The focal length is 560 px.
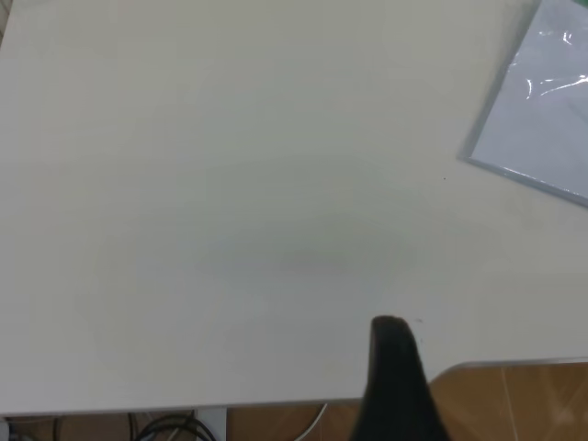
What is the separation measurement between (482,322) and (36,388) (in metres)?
0.355

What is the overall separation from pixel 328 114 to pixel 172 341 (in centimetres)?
26.0

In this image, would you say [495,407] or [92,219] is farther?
[495,407]

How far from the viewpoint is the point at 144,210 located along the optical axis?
1.647 feet

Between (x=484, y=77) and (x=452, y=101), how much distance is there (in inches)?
1.79

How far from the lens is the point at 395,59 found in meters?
0.581

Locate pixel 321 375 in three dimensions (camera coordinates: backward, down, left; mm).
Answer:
(-442, 116, -16)

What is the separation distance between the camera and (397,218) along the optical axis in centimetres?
50.3

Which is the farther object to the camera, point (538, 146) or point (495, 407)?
point (495, 407)

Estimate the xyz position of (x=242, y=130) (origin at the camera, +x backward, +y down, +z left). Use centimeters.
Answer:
(-54.1, -9.4, 5.6)

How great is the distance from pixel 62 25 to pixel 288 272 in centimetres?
36.5

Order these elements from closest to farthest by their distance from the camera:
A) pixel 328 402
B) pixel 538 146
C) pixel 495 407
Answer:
pixel 328 402 < pixel 538 146 < pixel 495 407

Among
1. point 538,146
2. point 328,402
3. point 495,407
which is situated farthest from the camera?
point 495,407

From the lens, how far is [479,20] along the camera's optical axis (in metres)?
0.603

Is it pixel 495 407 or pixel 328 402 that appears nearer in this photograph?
pixel 328 402

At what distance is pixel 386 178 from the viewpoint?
1.707 feet

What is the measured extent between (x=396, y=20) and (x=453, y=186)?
0.671 feet

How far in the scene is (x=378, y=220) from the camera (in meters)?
0.501

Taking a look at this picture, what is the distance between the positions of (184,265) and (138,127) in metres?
0.153

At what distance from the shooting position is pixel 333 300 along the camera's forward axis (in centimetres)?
46.8

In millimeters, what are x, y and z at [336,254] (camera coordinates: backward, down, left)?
(-486, 24, -32)

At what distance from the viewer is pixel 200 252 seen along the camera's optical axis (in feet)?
1.594

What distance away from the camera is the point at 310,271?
1.572 ft
